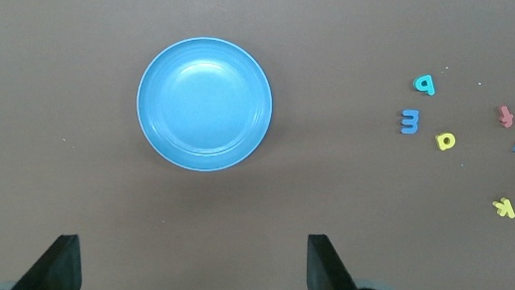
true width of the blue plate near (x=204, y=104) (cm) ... 19.7
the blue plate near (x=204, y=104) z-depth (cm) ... 57.6
